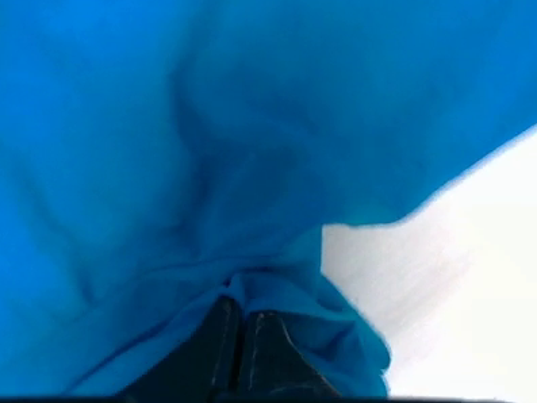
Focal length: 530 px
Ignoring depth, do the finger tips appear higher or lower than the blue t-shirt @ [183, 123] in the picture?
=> lower
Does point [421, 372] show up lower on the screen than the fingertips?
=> yes
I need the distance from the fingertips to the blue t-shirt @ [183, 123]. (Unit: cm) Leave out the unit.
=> 5.3
